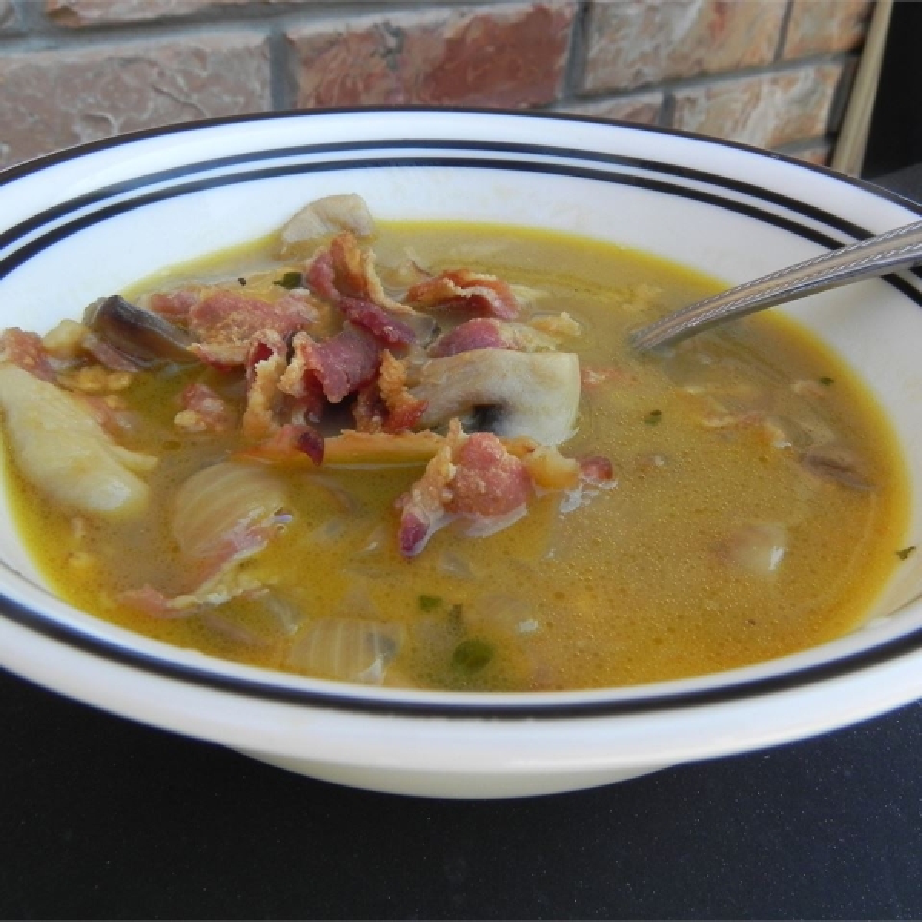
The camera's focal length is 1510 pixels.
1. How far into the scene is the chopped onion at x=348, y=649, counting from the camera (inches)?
10.3 inches
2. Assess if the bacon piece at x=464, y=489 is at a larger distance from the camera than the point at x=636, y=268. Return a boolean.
false
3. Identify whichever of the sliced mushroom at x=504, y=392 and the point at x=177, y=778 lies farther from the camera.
the sliced mushroom at x=504, y=392
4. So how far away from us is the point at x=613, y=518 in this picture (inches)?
11.5 inches
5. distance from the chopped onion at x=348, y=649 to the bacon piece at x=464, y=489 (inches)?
1.6 inches
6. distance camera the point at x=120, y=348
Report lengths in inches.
12.7 inches
